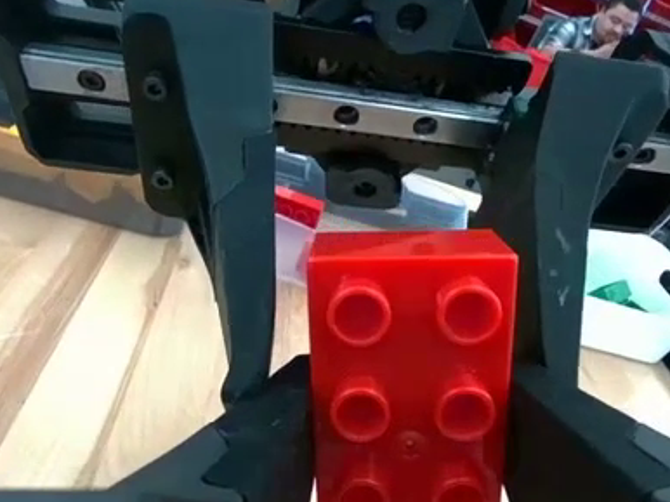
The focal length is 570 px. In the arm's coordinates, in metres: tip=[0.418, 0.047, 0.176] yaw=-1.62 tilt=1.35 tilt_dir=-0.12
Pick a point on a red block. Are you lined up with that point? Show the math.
Red block: at (410, 290)
Spot straight below the gripper: (401, 376)
Error right in the image ≈ -0.008 m
Error up in the image ≈ -0.010 m, ignoring height (the point only appears above the landing spot because of the viewpoint)
Image right, in the arm's axes = (cos(yaw), sin(yaw)) = (cos(-1.62), sin(-1.62)) = (-0.049, -0.999)
Image up, in the arm's axes = (-sin(yaw), cos(yaw)) = (0.999, -0.049)
Move = error right × image right + error up × image up = -0.008 × (-0.049, -0.999) + (-0.010) × (0.999, -0.049) = (-0.010, 0.008) m
New position = tip + move = (0.418, 0.047) + (-0.010, 0.008) = (0.408, 0.055) m
Distance to move = √((-0.010)² + 0.008²) = 0.013 m
Lined up (within 0.02 m)? 0.013 < 0.02, so yes
